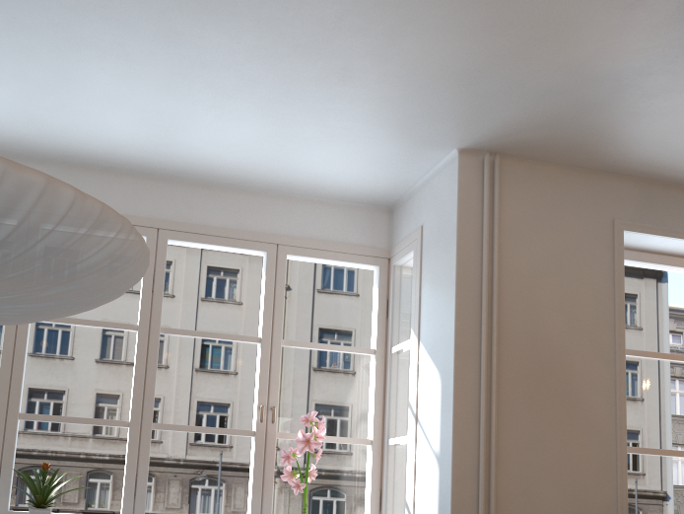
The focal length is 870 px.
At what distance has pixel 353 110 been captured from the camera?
413cm

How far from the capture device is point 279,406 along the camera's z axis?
54786 mm

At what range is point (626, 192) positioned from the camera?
4747 millimetres

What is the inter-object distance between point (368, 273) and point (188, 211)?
171 feet

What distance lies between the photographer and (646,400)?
50098 mm

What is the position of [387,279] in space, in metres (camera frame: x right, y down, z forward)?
(0.27, 0.14, 5.26)

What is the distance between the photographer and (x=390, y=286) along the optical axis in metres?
5.20

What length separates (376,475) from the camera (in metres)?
4.90

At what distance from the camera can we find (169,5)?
132 inches

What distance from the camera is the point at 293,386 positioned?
5514 cm

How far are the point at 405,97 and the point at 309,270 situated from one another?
175ft

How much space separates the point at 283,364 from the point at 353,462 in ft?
25.3

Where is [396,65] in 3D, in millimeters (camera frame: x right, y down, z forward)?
(225, -786, 3725)

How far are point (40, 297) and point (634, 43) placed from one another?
246 cm

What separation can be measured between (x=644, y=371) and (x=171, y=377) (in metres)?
29.8

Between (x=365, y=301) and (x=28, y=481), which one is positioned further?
(x=365, y=301)

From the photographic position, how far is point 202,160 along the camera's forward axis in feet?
15.6

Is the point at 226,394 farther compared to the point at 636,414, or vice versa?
the point at 226,394

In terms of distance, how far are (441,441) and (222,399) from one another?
54.4 meters

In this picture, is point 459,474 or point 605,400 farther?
point 605,400

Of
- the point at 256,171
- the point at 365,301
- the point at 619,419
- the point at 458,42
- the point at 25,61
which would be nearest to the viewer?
the point at 458,42

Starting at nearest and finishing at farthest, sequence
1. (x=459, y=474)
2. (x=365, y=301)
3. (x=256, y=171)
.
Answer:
1. (x=459, y=474)
2. (x=256, y=171)
3. (x=365, y=301)

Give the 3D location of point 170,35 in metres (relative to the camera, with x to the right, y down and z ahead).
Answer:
(-0.69, -0.88, 3.56)
